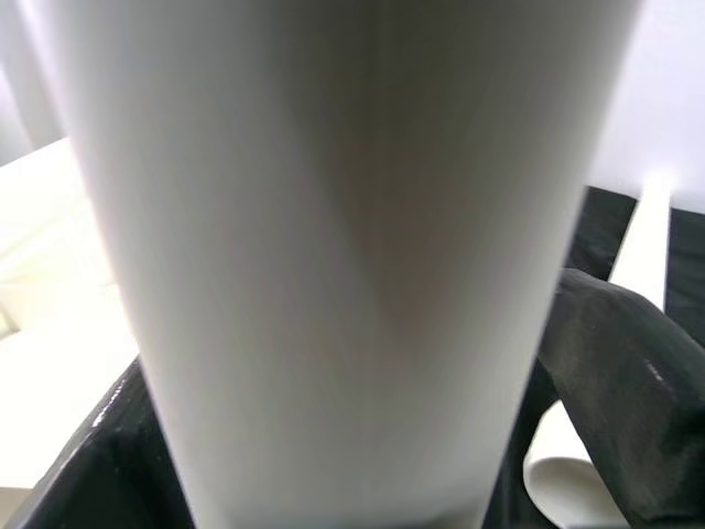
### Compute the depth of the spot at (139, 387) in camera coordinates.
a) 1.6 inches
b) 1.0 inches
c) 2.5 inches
c) 2.5 inches

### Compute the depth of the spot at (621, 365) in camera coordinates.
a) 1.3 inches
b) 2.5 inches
b) 2.5 inches

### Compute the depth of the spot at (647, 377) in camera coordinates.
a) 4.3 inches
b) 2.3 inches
b) 2.3 inches

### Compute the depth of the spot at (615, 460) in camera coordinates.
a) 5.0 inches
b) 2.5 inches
b) 2.5 inches

